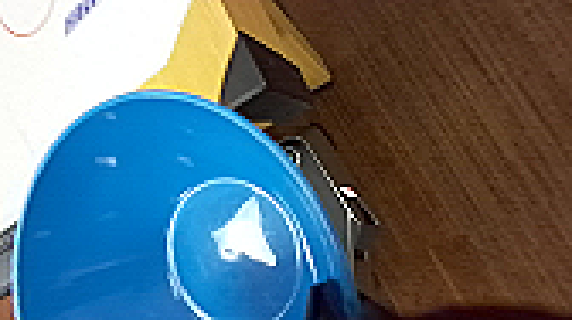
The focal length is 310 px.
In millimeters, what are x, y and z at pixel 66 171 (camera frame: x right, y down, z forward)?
(-115, 6, 161)

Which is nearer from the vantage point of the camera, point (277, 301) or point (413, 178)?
point (277, 301)

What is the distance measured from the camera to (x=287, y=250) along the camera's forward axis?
161mm

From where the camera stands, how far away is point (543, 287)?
82.4 centimetres

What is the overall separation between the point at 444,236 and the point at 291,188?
938 millimetres

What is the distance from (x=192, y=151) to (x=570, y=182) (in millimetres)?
980

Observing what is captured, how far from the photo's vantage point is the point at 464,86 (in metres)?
0.83

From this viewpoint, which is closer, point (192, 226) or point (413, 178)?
point (192, 226)

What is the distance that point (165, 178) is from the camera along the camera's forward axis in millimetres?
183

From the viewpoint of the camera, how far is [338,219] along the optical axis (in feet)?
2.35

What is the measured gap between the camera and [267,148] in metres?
0.12

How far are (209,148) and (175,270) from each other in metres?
0.09

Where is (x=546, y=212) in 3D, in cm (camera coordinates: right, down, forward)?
(68.0, 13.8, 80.0)

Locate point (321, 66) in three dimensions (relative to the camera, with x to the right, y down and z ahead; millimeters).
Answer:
(98, -253, 829)

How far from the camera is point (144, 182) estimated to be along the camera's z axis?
18.0 centimetres

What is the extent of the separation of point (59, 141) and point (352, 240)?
647 millimetres

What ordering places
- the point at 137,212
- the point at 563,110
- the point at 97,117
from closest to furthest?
the point at 97,117 → the point at 137,212 → the point at 563,110

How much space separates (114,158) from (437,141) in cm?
88.6

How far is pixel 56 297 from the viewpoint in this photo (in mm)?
162

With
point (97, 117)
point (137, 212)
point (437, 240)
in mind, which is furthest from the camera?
point (437, 240)

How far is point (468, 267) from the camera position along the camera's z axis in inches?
35.07

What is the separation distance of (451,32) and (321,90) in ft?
1.27

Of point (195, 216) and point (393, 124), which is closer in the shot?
point (195, 216)
